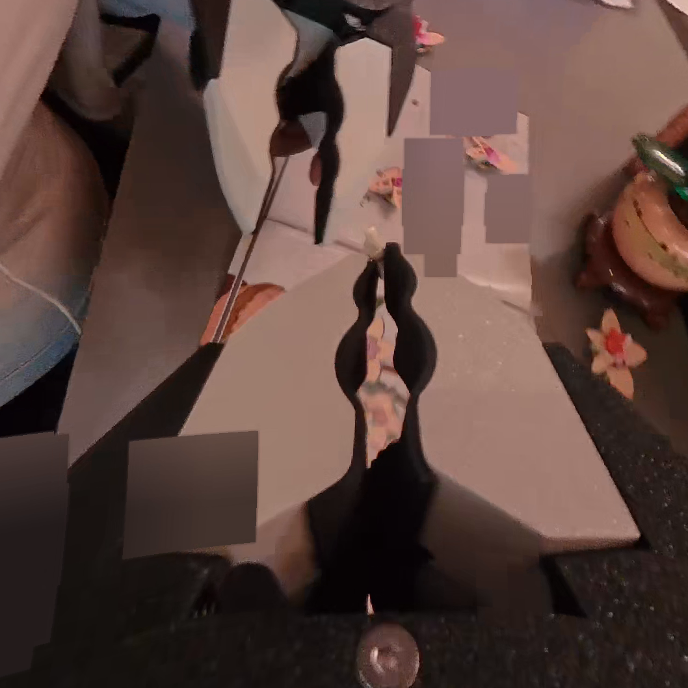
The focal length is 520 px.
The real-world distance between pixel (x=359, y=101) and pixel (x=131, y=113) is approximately 8.1 inches.
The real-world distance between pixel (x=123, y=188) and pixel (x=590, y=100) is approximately 16.4 inches.
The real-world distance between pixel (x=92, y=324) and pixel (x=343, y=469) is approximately 8.0 inches.
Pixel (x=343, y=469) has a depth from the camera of 2.9 inches.
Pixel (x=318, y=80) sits 8.6 inches from the camera.
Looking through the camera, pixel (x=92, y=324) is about 9.5 inches away.
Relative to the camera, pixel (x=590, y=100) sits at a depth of 17.9 inches.
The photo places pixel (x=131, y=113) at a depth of 13.7 inches.
